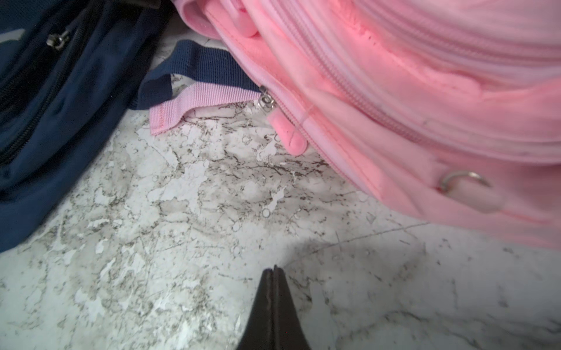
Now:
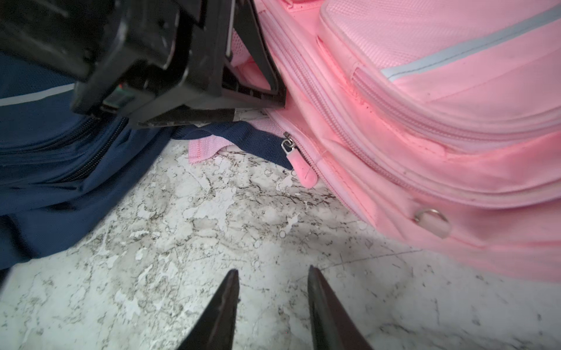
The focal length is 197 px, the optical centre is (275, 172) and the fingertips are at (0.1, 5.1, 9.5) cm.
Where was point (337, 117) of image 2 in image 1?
[328, 52]
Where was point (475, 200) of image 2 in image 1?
[527, 154]
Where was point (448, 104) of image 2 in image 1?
[498, 7]
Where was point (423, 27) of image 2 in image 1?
out of view
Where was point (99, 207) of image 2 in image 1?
[45, 196]
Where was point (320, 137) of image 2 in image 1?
[304, 87]
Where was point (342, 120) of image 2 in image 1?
[334, 56]
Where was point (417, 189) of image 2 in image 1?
[441, 144]
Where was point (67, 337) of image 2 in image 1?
[25, 344]
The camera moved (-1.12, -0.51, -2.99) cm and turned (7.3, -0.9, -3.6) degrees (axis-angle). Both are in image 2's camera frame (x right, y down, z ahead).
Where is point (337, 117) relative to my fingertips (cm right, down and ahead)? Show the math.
Match in image 1: (328, 52)
Lens distortion: small
With the camera's turn undone = (328, 52) rotated by (-7.3, 0.9, 3.6) degrees = (334, 87)
Shift in y = 87 - 117 = -30 px
Pixels from centre = 87 - 172 = -85 px
Depth = (focal length × move down - pixels from centre × move ahead) / shift = (197 × (-0.51) - (-85) × (-2.99)) / (-30) = (-100.47 - 254.15) / (-30) = -354.62 / (-30) = 11.8 cm
Right of the camera ≈ 3.8 cm
Down from the camera ≈ -3.1 cm
From the fingertips = (right, down, depth) - fingertips = (3.8, -3.1, 11.8) - (0.1, 5.1, 9.5) = (3.7, -8.2, 2.3) cm
Between the fingers? no
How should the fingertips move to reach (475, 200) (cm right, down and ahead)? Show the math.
Match in image 1: (527, 154)
Lens distortion: small
With the camera's turn undone = (527, 154) rotated by (-7.3, 0.9, 3.6) degrees = (536, 195)
Shift in x = 536 - 475 = 61 px
Pixels from centre = 536 - 275 = 261 px
Depth = (focal length × move right - pixels from centre × move ahead) / shift = (197 × (-1.12) - 261 × (-2.99)) / 61 = (-220.64 - (-780.39)) / 61 = 559.75 / 61 = 9.2 cm
Right of the camera = (x - centre x) × depth / focal length = (475 - 275) × 9.2 / 197 = 9.3 cm
Down from the camera = (y - centre y) × depth / focal length = (200 - 172) × 9.2 / 197 = 1.3 cm
From the fingertips = (right, down, depth) - fingertips = (9.3, 1.3, 9.2) - (0.1, 5.1, 9.5) = (9.2, -3.8, -0.3) cm
Between the fingers? no
